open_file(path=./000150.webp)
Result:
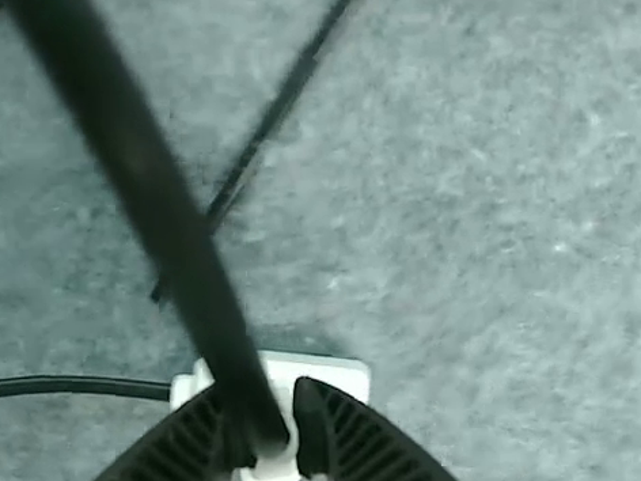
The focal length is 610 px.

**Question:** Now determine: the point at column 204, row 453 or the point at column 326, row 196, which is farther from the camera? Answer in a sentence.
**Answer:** Of the point at column 204, row 453 and the point at column 326, row 196, the more remote from the camera is the point at column 326, row 196.

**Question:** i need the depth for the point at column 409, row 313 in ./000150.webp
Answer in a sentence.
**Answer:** In camera coordinates, the point at column 409, row 313 in ./000150.webp has a depth of 17.8 centimeters.

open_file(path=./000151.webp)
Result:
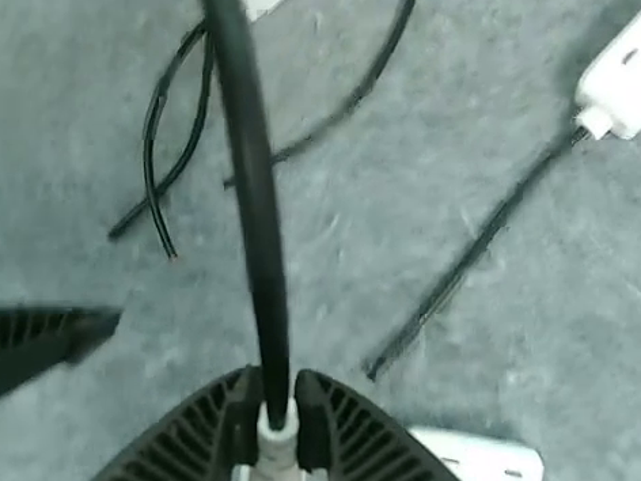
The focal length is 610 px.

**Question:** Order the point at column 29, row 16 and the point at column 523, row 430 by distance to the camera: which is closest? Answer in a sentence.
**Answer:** Looking at the point at column 29, row 16 and the point at column 523, row 430, the camera sits closer to the point at column 523, row 430.

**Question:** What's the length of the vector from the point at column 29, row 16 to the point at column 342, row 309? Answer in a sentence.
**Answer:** Measured in 3D, the distance from the point at column 29, row 16 to the point at column 342, row 309 is 21.8 centimeters.

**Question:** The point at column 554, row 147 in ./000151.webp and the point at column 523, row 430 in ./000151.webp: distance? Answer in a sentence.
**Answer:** Taking depth into account, the point at column 554, row 147 in ./000151.webp and the point at column 523, row 430 in ./000151.webp are 10.9 centimeters apart.

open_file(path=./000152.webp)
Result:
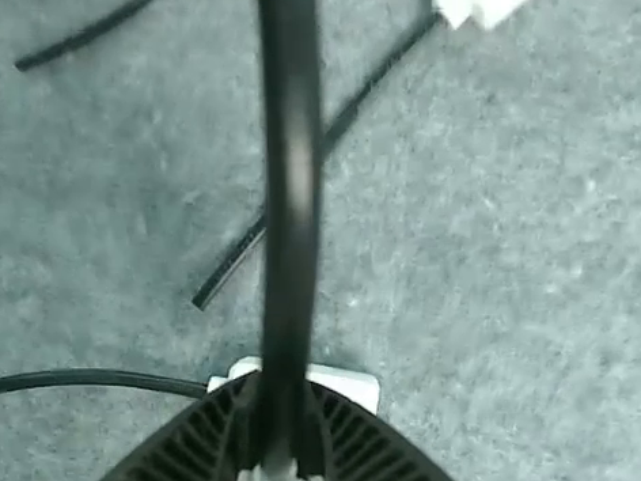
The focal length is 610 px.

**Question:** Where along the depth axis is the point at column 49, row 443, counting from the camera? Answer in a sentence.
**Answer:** The point at column 49, row 443 sits 21.7 centimeters from the camera.

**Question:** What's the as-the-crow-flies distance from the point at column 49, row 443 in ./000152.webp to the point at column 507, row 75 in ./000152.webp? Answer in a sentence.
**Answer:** The actual distance between the point at column 49, row 443 in ./000152.webp and the point at column 507, row 75 in ./000152.webp is close to 20.3 centimeters.

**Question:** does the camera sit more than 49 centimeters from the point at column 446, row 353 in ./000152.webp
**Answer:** Nope

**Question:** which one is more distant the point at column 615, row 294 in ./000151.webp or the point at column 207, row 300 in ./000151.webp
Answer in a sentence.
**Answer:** Looking at the point at column 615, row 294 in ./000151.webp and the point at column 207, row 300 in ./000151.webp, the one further back is the point at column 207, row 300 in ./000151.webp.

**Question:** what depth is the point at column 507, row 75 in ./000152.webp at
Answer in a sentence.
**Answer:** The picture puts the point at column 507, row 75 in ./000152.webp at a depth of 20.6 centimeters.

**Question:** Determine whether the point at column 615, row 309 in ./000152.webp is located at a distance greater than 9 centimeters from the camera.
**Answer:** Yep

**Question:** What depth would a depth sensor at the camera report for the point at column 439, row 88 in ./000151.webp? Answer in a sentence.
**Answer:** The estimated depth of the point at column 439, row 88 in ./000151.webp from the camera is 25.7 centimeters.

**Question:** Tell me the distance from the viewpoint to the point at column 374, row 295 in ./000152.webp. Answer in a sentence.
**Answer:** Along the camera's viewing axis, the point at column 374, row 295 in ./000152.webp is 20.7 centimeters out.

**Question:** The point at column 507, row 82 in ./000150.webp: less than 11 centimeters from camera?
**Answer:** Nope

